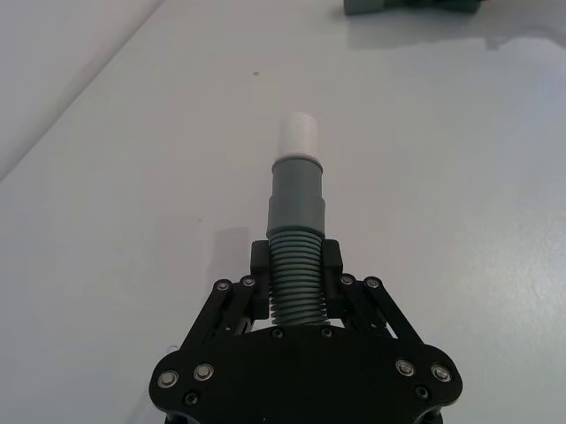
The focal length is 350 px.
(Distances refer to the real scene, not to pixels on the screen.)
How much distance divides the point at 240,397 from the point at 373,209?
0.200m

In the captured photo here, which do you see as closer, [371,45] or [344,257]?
[344,257]

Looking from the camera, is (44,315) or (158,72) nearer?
(44,315)

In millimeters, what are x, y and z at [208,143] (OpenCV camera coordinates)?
(-66, -62, 310)

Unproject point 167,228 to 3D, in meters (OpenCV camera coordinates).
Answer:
(-0.089, 0.012, 0.271)

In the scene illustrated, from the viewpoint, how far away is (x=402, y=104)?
313mm

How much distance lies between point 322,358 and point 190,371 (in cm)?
3.7

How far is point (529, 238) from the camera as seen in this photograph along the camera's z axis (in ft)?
0.798

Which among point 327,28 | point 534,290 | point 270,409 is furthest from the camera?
point 327,28

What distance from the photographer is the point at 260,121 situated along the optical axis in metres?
0.318

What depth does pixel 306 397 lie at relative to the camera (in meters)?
0.088

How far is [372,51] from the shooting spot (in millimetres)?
355

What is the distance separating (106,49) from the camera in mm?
405

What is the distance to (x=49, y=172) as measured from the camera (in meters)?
0.308

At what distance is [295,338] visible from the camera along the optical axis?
4.18 inches

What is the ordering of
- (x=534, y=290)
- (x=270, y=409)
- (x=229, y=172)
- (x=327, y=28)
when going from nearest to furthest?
(x=270, y=409), (x=534, y=290), (x=229, y=172), (x=327, y=28)

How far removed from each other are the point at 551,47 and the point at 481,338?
11.85 inches

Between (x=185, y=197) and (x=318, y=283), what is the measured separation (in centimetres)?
16.8

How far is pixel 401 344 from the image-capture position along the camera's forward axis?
10.5 centimetres

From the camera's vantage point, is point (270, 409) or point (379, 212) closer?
point (270, 409)

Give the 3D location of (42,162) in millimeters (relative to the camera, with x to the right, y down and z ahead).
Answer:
(-218, -46, 314)

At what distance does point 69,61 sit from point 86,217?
0.198 meters

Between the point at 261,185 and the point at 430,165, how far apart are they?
0.137 metres
